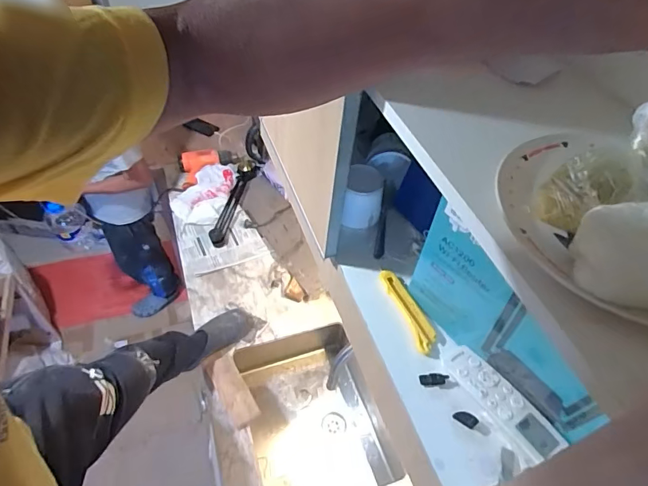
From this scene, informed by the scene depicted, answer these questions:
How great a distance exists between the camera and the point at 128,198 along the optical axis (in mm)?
1652

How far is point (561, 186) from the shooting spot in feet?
1.206

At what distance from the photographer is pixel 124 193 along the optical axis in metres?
1.628

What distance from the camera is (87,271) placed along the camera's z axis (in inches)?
96.38

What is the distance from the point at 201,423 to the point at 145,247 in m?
0.861

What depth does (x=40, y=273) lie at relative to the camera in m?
2.415

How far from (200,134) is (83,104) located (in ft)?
6.273

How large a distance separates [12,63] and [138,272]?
6.816 ft

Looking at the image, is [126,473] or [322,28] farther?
[126,473]

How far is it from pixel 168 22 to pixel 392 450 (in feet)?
4.437

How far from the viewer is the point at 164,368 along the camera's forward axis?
109.5 centimetres

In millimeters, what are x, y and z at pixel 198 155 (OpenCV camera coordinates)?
(-528, -370, 1833)

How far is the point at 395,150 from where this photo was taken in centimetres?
76.4

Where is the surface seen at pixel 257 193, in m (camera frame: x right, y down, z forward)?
(-0.264, -0.195, 1.732)

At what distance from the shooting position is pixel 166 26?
24.1 centimetres

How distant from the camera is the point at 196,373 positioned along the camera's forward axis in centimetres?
218.3

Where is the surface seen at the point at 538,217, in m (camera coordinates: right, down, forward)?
(0.180, -0.021, 0.366)

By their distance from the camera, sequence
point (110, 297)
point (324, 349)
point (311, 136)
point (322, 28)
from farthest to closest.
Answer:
point (110, 297) > point (324, 349) > point (311, 136) > point (322, 28)

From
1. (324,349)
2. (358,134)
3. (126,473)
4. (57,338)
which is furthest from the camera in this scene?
(57,338)

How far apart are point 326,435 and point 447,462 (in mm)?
1016

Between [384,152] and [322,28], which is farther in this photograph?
[384,152]

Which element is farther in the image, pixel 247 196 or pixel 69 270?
pixel 69 270

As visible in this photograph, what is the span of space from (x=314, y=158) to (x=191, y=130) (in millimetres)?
867
